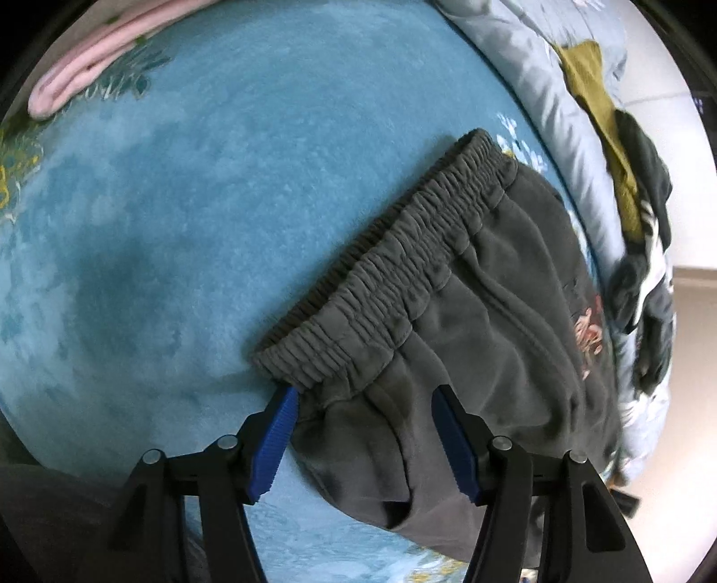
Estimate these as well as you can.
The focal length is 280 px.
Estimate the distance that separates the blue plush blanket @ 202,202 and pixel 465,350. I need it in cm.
17.4
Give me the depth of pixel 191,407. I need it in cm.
12.5
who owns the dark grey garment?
Can't tell from the photo
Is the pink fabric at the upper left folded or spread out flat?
Folded
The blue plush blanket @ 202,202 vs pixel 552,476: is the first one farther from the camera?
Yes
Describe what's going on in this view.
Two dark gripper fingers with blue inner pads are positioned over a dark grey garment with an elastic waistband, lying on a blue floral surface. A piece of pink fabric sits at the upper left. More fabric, including light blue, mustard and black pieces, is bunched along the right side.
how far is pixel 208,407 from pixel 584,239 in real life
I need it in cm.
45.2
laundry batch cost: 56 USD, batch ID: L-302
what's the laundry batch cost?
56 USD
